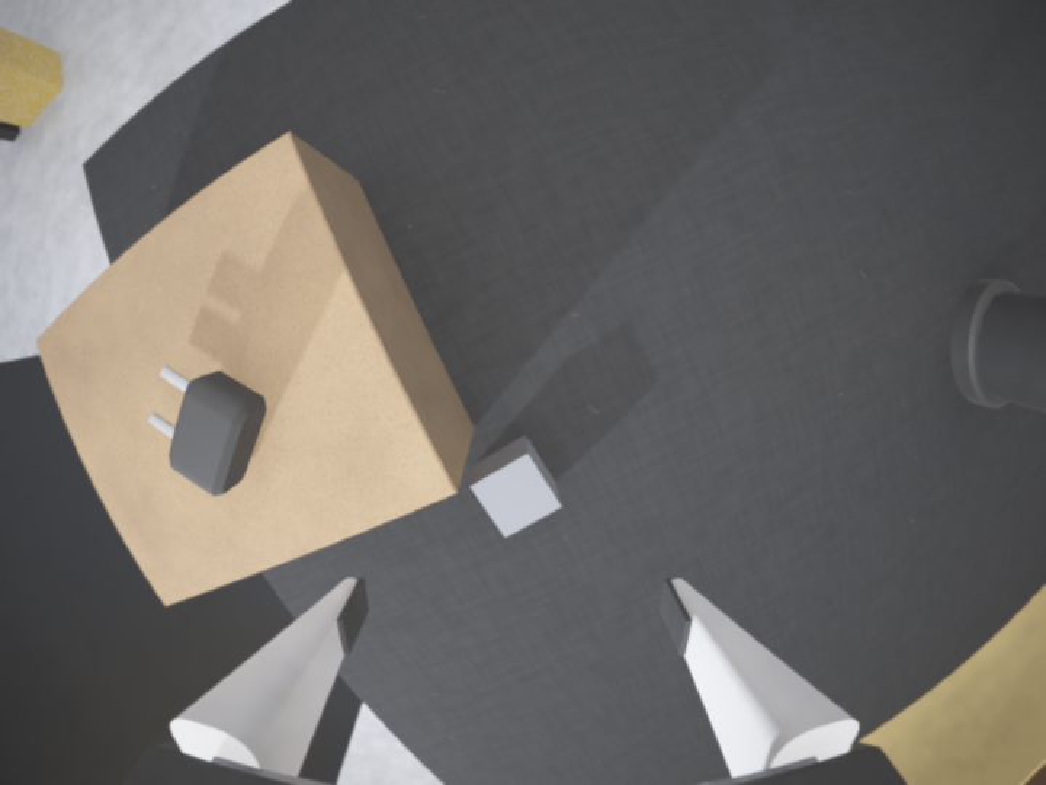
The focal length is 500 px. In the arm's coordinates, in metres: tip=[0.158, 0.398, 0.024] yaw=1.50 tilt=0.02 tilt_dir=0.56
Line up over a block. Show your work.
Block: at (515, 486)
Going straight down, the gripper lands at: (512, 504)
Gap right in the image ~ 0.001 m
Gap up in the image ~ 0.009 m
Image right, in the arm's axes = (cos(yaw), sin(yaw)) = (cos(1.50), sin(1.50)) = (0.071, 0.997)
Image up, in the arm's axes = (-sin(yaw), cos(yaw)) = (-0.997, 0.071)
Move = gap right * image right + gap up * image up = 0.001 * (0.071, 0.997) + 0.009 * (-0.997, 0.071) = (-0.009, 0.002) m
Target = tip + move = (0.158, 0.398) + (-0.009, 0.002) = (0.149, 0.400) m
Length of the move = sqrt((-0.009)**2 + 0.002**2) = 0.009 m
Lined up already (within 0.02 m)? 0.009 < 0.02, so yes
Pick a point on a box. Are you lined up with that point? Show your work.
Box: at (288, 332)
Going straight down, the gripper lands at: (512, 504)
Gap right in the image ~ -0.075 m
Gap up in the image ~ 0.083 m
Image right, in the arm's axes = (cos(yaw), sin(yaw)) = (cos(1.50), sin(1.50)) = (0.071, 0.997)
Image up, in the arm's axes = (-sin(yaw), cos(yaw)) = (-0.997, 0.071)
Move = gap right * image right + gap up * image up = -0.075 * (0.071, 0.997) + 0.083 * (-0.997, 0.071) = (-0.088, -0.069) m
Target = tip + move = (0.158, 0.398) + (-0.088, -0.069) = (0.070, 0.329) m
Length of the move = sqrt((-0.088)**2 + (-0.069)**2) = 0.112 m
Lined up (within 0.02 m)? 0.112 >= 0.02, so no
